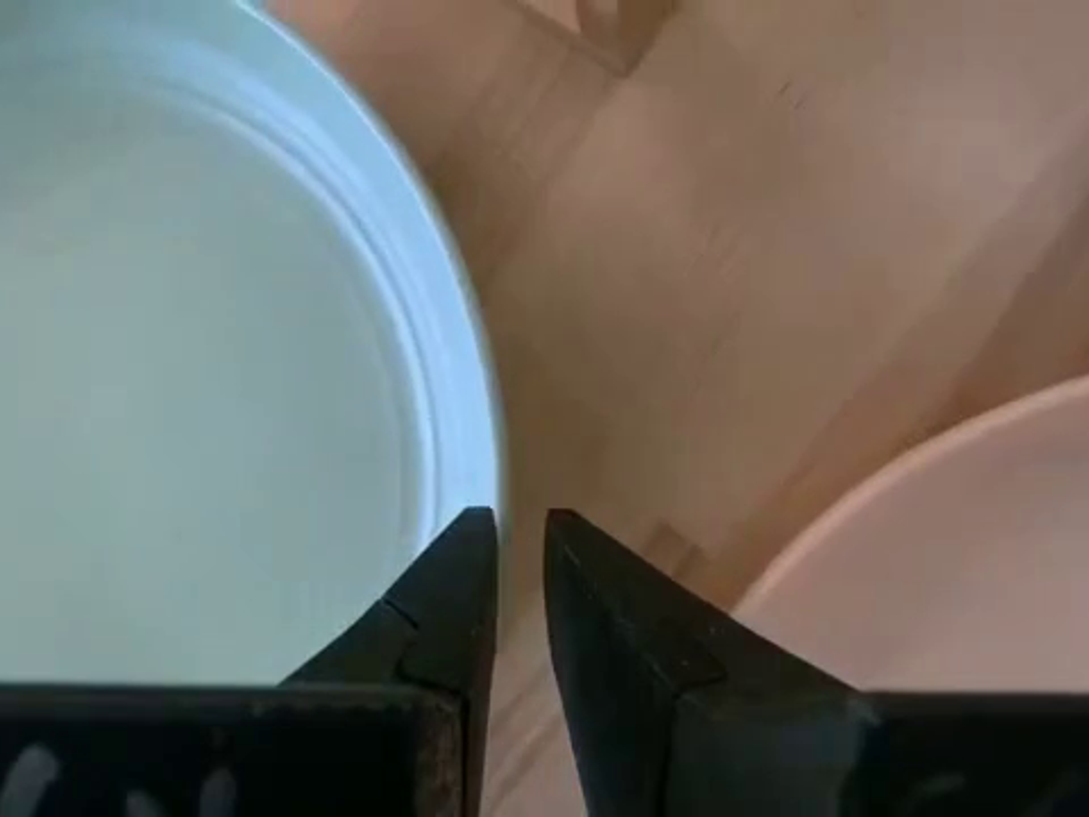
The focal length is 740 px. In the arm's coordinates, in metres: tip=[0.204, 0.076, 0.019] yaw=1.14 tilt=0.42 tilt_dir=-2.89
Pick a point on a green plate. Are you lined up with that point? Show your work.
Green plate: at (69, 409)
Where the gripper would land: (557, 510)
Error right in the picture ≈ -0.107 m
Error up in the picture ≈ 0.020 m
Picture right, in the arm's axes = (cos(yaw), sin(yaw)) = (cos(1.14), sin(1.14)) = (0.418, 0.909)
Picture up, in the arm's axes = (-sin(yaw), cos(yaw)) = (-0.909, 0.418)
Move = error right × picture right + error up × picture up = -0.107 × (0.418, 0.909) + 0.020 × (-0.909, 0.418) = (-0.063, -0.089) m
Target = tip + move = (0.204, 0.076) + (-0.063, -0.089) = (0.141, -0.013) m
Length of the move = √((-0.063)² + (-0.089)²) = 0.109 m
Lined up (within 0.02 m)? 0.109 ≥ 0.02, so no
